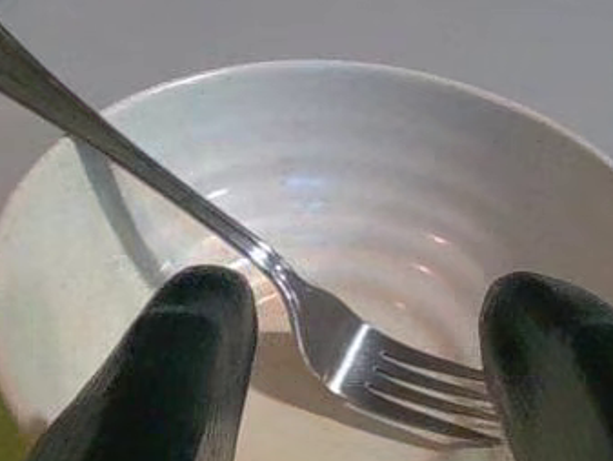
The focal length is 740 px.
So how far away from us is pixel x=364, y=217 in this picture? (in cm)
The depth is 22.9 cm.
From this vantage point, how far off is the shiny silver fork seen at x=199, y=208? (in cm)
Roughly 18.8 cm from the viewpoint.
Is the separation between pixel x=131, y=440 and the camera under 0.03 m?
No.
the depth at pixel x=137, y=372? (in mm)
Roughly 72 mm.
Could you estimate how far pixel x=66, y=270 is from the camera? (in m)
Somewhere near 0.181 m.
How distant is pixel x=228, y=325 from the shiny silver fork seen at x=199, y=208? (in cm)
Somewhere around 10.3 cm.
